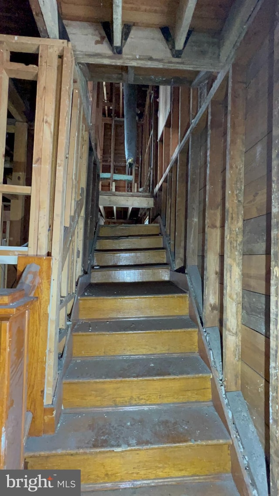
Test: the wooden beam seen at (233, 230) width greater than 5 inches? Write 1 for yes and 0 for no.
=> 0
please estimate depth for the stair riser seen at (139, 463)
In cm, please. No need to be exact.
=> 141 centimeters
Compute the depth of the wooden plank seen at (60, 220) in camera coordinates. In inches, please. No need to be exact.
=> 61 inches
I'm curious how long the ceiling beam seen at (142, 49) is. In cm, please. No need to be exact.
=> 84 centimeters
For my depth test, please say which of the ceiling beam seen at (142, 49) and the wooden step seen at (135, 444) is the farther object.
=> the ceiling beam
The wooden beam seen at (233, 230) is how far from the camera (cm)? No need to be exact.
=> 154 centimeters
